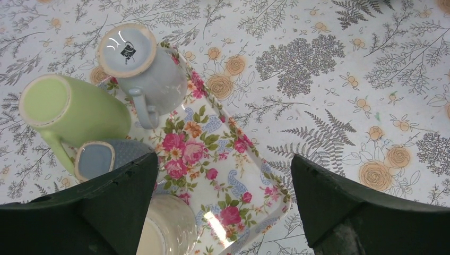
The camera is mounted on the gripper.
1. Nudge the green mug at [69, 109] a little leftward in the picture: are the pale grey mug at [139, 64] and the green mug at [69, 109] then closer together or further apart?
further apart
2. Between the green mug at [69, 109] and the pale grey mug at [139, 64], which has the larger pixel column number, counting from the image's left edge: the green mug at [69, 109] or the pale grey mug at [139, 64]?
the pale grey mug
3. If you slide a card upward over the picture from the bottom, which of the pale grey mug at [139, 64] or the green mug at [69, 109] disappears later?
the pale grey mug
